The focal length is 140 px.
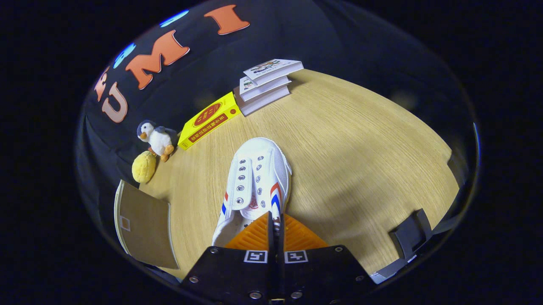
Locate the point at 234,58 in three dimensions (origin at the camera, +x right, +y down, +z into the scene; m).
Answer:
(-0.200, -0.546, 0.476)

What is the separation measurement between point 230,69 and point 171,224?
29.46 inches

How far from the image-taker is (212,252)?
0.06m

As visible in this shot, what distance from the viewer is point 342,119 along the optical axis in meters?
0.26

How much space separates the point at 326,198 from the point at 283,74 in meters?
0.38

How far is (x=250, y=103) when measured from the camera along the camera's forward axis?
38.5cm

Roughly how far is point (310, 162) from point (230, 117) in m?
0.34

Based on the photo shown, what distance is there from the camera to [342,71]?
62.9 cm

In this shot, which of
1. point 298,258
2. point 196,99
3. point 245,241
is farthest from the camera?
point 196,99

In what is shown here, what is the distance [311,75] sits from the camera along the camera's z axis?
0.45m

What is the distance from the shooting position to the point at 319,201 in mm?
186

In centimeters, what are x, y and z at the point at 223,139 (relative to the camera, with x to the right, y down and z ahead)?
(-15.2, -6.1, 37.8)

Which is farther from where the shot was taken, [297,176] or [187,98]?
[187,98]

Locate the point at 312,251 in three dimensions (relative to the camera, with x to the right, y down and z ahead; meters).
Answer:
(0.023, 0.069, 0.067)

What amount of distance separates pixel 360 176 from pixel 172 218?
0.43 metres

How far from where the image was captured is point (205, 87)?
54.8cm

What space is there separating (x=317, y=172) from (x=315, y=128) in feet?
0.38

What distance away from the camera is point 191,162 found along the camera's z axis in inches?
14.69

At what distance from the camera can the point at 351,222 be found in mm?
148

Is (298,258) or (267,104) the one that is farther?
(267,104)

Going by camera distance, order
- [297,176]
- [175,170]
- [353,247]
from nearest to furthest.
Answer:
[353,247] < [297,176] < [175,170]

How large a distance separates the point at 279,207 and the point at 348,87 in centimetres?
40.6

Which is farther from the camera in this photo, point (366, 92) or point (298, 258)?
point (366, 92)
